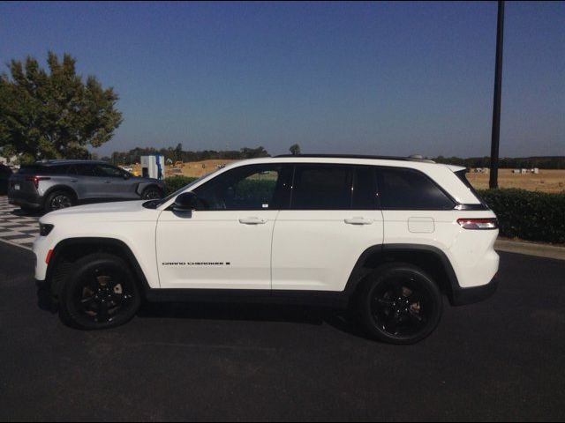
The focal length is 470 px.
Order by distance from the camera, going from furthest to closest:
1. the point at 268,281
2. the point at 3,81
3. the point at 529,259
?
the point at 3,81, the point at 529,259, the point at 268,281

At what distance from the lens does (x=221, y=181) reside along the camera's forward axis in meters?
4.48

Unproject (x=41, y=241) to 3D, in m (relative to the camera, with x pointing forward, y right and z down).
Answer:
(4.42, -2.25, 0.28)

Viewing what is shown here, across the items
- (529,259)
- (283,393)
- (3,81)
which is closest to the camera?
(283,393)

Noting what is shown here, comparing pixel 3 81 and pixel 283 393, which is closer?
pixel 283 393

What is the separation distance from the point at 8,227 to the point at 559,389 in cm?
1147

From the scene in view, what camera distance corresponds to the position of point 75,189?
12461 mm

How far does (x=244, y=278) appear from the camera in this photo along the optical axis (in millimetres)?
4258

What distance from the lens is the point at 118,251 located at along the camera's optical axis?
4.43 metres

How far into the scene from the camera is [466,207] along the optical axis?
4.16 metres

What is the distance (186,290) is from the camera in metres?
4.31

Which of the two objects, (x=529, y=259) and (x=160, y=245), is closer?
(x=160, y=245)

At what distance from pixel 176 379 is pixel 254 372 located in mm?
594

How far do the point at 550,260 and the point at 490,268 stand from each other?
15.2 ft

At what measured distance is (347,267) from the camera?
416cm

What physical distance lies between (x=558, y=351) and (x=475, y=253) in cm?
111

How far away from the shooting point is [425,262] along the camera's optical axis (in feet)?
14.1

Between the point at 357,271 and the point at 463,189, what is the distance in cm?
121

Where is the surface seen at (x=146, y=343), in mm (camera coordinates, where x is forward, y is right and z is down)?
(4180, -1200, 1169)

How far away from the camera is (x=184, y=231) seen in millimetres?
4242

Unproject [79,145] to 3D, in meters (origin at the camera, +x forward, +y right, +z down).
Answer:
(24.47, -10.55, -3.41)

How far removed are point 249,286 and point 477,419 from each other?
209 cm
